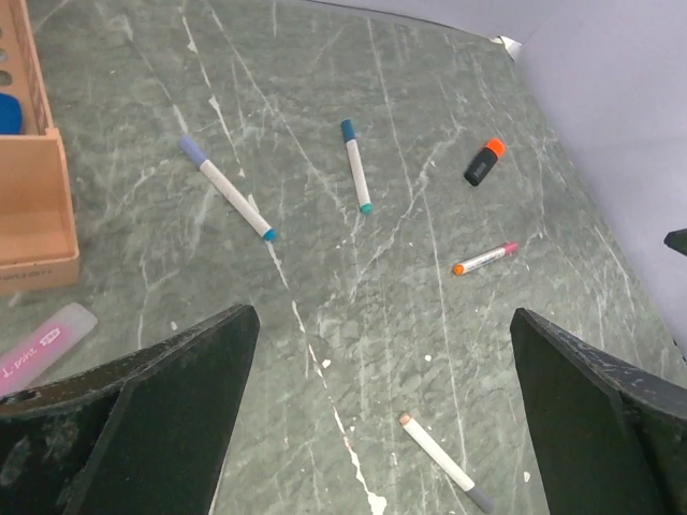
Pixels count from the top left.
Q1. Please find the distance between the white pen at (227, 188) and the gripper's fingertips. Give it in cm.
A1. 32.7 cm.

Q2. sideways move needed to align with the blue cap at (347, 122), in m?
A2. 0.062 m left.

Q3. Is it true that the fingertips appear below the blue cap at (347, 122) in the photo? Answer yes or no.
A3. Yes.

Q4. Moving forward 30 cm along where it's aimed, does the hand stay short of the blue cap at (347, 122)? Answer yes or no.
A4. Yes.

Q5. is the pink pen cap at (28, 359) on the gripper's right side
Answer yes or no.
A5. No.

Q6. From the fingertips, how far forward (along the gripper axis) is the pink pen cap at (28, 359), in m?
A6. 0.051 m.

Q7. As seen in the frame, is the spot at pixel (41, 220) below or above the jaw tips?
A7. Above.

